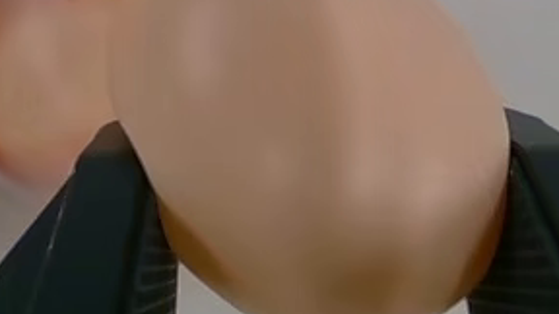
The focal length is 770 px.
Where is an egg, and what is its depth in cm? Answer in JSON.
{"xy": [309, 111], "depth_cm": 7.1}
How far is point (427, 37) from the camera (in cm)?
8.1
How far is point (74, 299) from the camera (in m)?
0.062
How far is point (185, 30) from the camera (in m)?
0.077
